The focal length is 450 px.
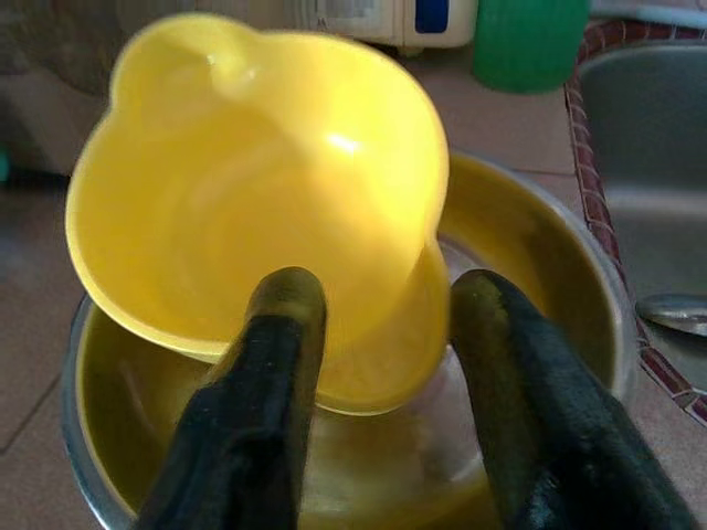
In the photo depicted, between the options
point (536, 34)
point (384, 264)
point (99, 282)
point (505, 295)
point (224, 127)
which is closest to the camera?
point (505, 295)

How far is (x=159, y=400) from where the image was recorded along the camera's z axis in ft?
0.467

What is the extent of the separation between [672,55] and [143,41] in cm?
35.0

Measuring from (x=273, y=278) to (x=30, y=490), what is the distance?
114mm

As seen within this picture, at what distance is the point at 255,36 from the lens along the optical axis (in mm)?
150

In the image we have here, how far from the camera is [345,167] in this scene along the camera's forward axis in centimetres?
16.1

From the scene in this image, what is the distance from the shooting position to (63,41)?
7.32 inches

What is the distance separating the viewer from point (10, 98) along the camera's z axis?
0.185 metres

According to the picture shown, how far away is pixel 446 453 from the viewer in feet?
0.441

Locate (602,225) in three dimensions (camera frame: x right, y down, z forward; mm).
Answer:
(109, -17, 197)

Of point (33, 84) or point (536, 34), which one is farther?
point (536, 34)

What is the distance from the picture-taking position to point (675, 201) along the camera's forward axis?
1.276 ft

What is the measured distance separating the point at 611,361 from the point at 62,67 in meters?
0.237

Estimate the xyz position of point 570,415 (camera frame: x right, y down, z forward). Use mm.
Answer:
(28, 20, 58)

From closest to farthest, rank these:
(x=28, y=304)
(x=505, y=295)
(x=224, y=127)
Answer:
(x=505, y=295)
(x=224, y=127)
(x=28, y=304)

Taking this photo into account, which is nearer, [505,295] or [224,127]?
[505,295]

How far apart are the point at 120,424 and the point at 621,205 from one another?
411 mm

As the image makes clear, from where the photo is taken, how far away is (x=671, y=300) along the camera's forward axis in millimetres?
341

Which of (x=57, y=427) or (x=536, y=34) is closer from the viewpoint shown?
(x=57, y=427)

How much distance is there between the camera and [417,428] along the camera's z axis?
140 millimetres

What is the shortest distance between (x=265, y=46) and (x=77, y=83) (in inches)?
4.11

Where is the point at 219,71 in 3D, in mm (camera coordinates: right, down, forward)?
(-49, -68, 157)

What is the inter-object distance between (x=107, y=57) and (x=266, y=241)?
4.93 inches
